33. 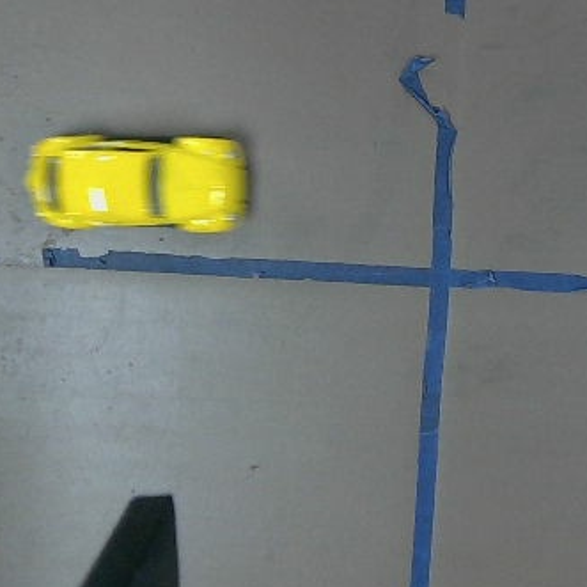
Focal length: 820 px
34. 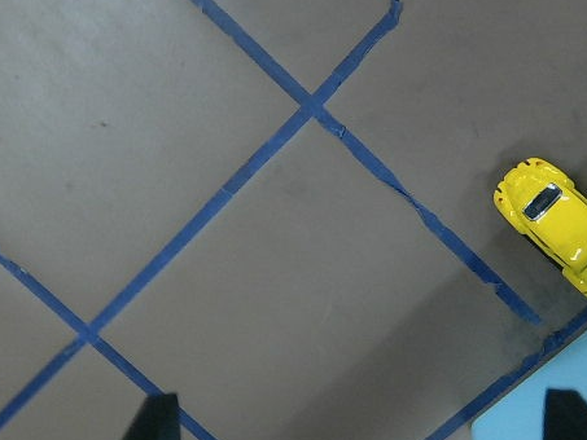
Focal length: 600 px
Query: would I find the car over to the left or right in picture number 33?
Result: left
